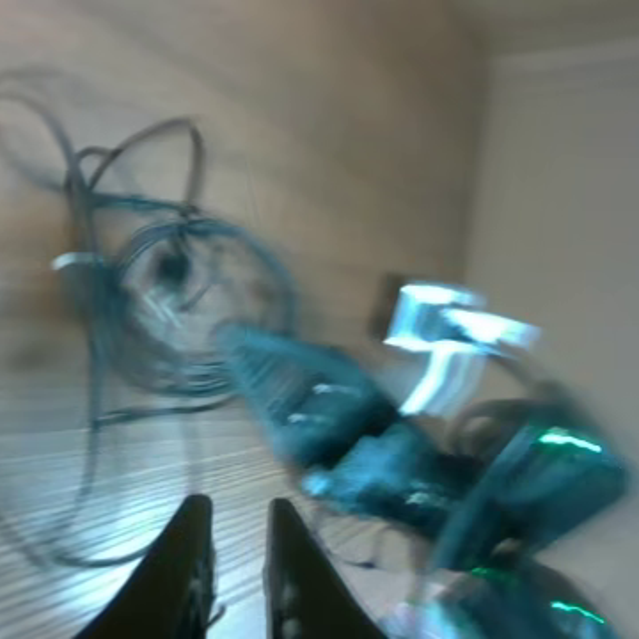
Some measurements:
Q: Distance of the green light at (558, 604) from the gripper fingertips? Use inches. Answer in a sentence.
A: The gap between the jaw tips and the green light at (558, 604) is about 11.1 in.
